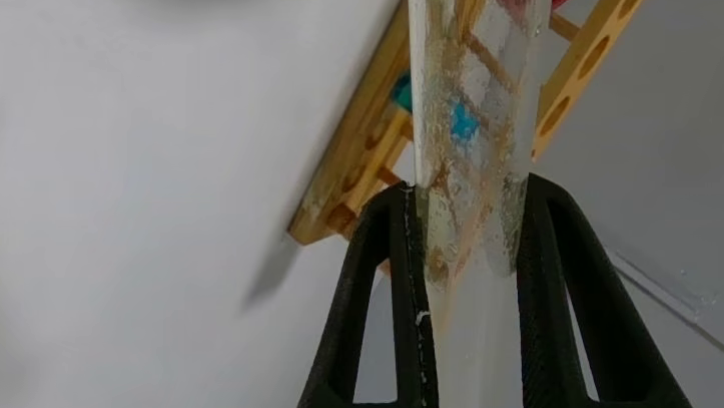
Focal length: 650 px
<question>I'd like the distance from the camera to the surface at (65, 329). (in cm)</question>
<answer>26 centimetres</answer>
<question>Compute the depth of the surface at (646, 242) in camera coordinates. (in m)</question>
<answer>0.47 metres</answer>
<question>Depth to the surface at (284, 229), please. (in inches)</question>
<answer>14 inches</answer>
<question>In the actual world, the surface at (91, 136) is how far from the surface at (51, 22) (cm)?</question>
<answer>4 centimetres</answer>
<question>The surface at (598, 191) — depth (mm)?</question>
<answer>481 millimetres</answer>
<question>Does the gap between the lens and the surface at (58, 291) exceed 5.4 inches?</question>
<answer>Yes</answer>
